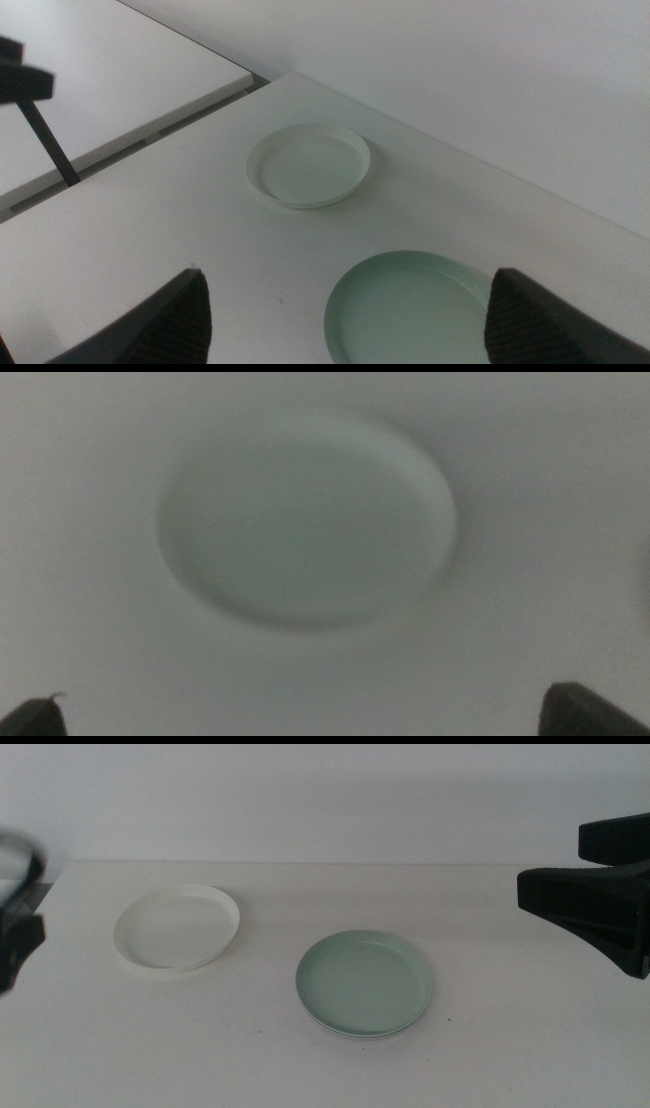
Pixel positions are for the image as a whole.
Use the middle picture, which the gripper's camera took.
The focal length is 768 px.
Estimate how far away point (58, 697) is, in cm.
42.0
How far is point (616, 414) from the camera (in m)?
0.54
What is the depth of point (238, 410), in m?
0.56
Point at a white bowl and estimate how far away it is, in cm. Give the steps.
Position in the image: (308, 515)
Edge pixels: (160, 509), (454, 532)
Size in pixels = √((454 - 160)² + (532 - 509)²) = 295 px
Physical size ≈ 18.3 cm
Distance = focal length · physical size / size in pixels = 768 · 18.3 / 295 = 47.6 cm
